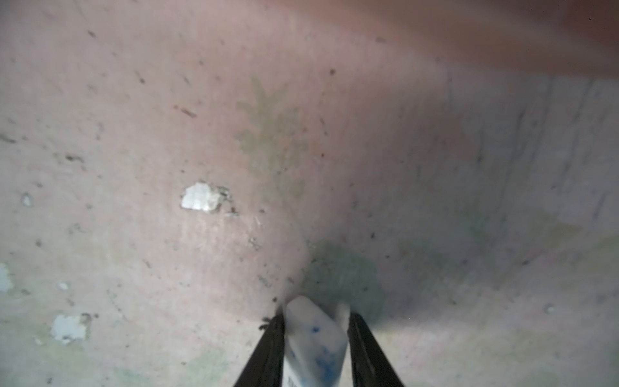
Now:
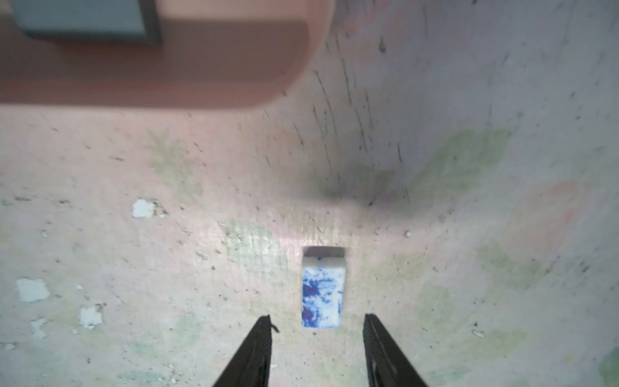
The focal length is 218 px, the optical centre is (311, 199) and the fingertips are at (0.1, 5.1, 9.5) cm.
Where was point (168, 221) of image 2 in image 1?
[233, 224]
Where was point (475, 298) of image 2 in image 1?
out of view
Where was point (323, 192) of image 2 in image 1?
[473, 234]
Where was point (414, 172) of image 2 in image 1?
[603, 235]
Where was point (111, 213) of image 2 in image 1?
[148, 193]
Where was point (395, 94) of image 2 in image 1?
out of view
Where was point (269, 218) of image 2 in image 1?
[382, 252]
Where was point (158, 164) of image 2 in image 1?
[249, 137]
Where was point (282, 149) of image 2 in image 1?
[447, 162]
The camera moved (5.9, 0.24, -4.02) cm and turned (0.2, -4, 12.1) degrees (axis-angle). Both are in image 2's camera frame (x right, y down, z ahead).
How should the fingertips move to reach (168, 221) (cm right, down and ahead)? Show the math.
Match in image 1: (233, 224)
Lens distortion: small
Corrected for the turn = (233, 224) rotated by (-0.2, 4, -12.1) degrees = (256, 238)
Parallax in x = 256 − 168 = 88 px
Pixels from centre = 256 − 311 = -55 px
Depth = (focal length × move right − pixels from centre × move ahead) / parallax = (218 × 5.9 − (-55) × (-4.02)) / 88 = (1286.2 − 221.1) / 88 = 1065.1 / 88 = 12.1 cm
Right of the camera = (x − centre x) × depth / focal length = (168 − 311) × 12.1 / 218 = -7.9 cm
Down from the camera = (y − centre y) × depth / focal length = (221 − 199) × 12.1 / 218 = 1.2 cm
From the fingertips = (right, down, depth) − fingertips = (-7.9, 1.2, 12.1) − (0.1, 5.1, 9.5) = (-8.0, -3.9, 2.6) cm
Between the fingers? no
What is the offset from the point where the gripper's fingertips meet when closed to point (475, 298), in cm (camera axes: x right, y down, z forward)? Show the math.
Match in image 1: out of view, so can't triangulate
Depth by eye ≈ 14.3 cm
Right of the camera ≈ 10.8 cm
Down from the camera ≈ 6.1 cm
From the fingertips = (right, down, depth) − fingertips = (10.8, 6.1, 14.3) − (0.1, 5.1, 9.5) = (10.7, 1.0, 4.8) cm
Between the fingers? no
